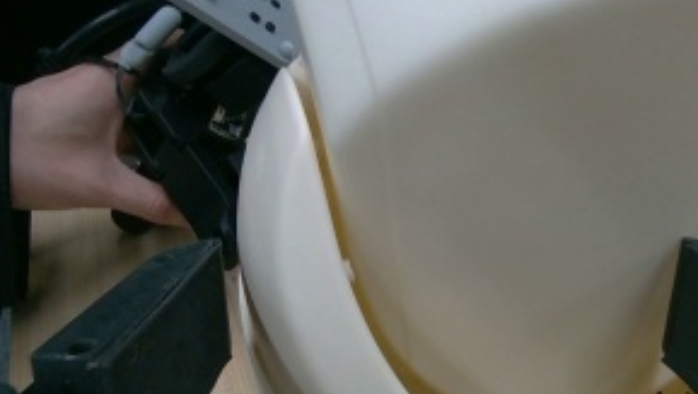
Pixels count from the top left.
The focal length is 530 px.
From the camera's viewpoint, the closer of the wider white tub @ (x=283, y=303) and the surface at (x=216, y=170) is the wider white tub @ (x=283, y=303).
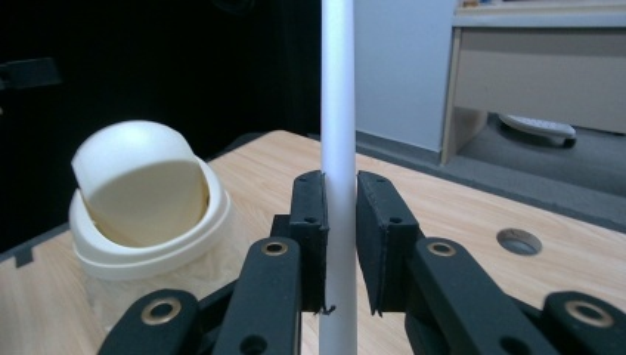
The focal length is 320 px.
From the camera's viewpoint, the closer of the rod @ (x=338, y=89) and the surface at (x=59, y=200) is the rod @ (x=338, y=89).
